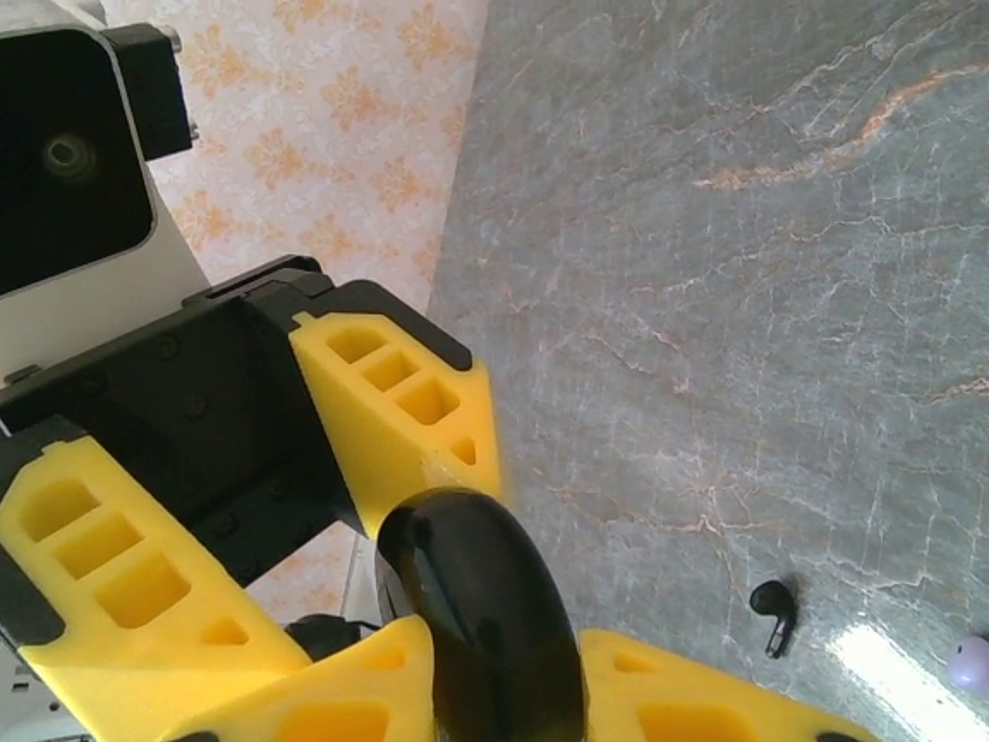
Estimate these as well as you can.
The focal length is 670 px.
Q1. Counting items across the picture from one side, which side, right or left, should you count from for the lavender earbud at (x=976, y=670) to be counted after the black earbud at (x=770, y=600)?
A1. Left.

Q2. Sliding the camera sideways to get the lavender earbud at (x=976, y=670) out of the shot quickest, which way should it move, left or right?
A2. Left.

